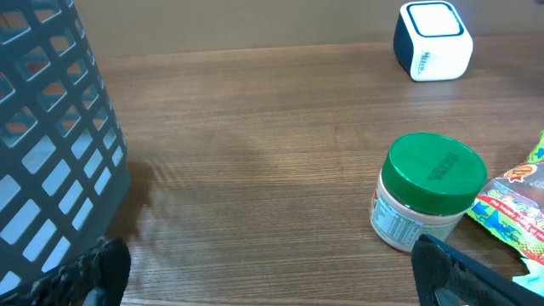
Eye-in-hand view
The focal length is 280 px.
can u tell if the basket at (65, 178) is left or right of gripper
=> left
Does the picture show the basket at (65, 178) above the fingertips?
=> yes
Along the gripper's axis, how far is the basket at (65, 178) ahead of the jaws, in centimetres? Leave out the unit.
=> 10.5
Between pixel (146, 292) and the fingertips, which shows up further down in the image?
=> pixel (146, 292)
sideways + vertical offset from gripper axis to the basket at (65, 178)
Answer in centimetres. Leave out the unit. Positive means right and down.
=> -15.6, 3.5
